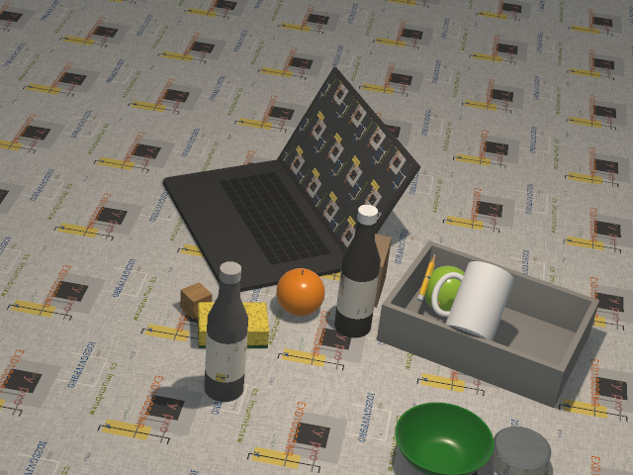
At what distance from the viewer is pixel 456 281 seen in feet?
6.702

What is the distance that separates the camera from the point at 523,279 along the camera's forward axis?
207.2 centimetres

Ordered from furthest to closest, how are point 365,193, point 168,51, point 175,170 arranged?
point 168,51, point 175,170, point 365,193

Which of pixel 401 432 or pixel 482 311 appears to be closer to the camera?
pixel 401 432

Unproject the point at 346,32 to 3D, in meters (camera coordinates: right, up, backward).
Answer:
(0.069, 0.471, -2.887)

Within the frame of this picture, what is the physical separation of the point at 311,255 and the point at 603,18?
1.270 meters

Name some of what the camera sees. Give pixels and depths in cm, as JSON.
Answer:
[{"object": "bottle", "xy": [359, 278], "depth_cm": 195.4}, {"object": "can", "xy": [520, 452], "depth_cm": 180.2}]

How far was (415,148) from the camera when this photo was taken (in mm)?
2505

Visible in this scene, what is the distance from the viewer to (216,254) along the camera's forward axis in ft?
7.061

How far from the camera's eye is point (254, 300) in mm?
2082

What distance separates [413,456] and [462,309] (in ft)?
0.847

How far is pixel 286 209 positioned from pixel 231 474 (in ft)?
2.102

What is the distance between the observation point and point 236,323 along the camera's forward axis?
70.94 inches

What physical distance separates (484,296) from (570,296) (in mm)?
184

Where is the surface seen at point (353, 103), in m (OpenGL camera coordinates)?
(0.067, 0.241, -2.262)

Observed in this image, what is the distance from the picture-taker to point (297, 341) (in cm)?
200.7

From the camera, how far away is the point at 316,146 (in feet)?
7.612

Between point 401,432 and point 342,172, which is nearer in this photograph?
point 401,432
